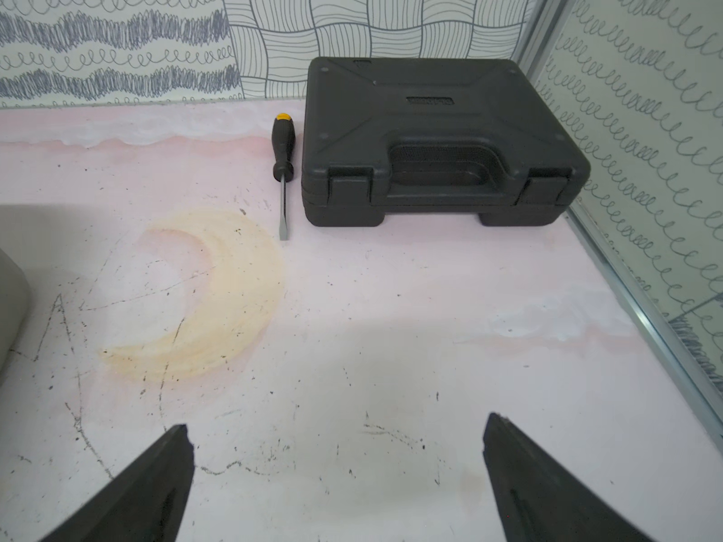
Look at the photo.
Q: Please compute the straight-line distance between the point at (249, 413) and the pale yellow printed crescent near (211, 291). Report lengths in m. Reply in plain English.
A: About 0.095 metres apart.
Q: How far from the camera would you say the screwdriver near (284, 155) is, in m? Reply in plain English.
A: That's 0.300 metres.
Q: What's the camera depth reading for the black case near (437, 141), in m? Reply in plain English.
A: I'd estimate 0.255 metres.
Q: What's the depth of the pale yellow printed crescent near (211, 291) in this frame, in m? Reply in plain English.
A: Around 0.232 metres.
